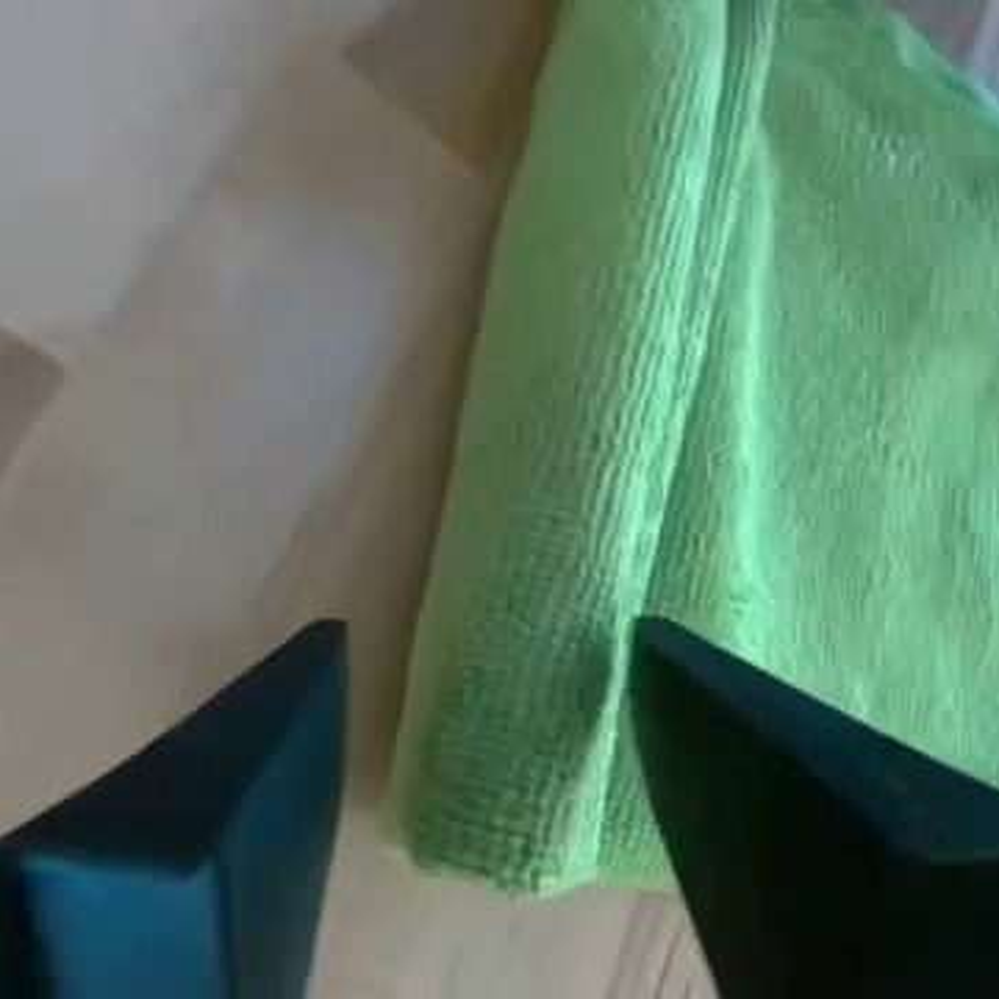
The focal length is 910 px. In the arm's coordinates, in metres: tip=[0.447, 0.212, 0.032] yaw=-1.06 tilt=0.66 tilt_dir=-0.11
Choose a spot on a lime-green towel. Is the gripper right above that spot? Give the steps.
Lime-green towel: pixel (831, 278)
Spot straight below the gripper: (448, 656)
Gap right in the picture ≈ 0.097 m
Gap up in the picture ≈ 0.077 m
Picture right, in the arm's axes = (cos(yaw), sin(yaw)) = (cos(-1.06), sin(-1.06)) = (0.489, -0.872)
Picture up, in the arm's axes = (-sin(yaw), cos(yaw)) = (0.872, 0.489)
Move = gap right × picture right + gap up × picture up = 0.097 × (0.489, -0.872) + 0.077 × (0.872, 0.489) = (0.115, -0.047) m
Goal = tip + move = (0.447, 0.212) + (0.115, -0.047) = (0.562, 0.165) m
Distance to move = √(0.115² + (-0.047)²) = 0.124 m
Lined up (within 0.02 m)? 0.124 ≥ 0.02, so no
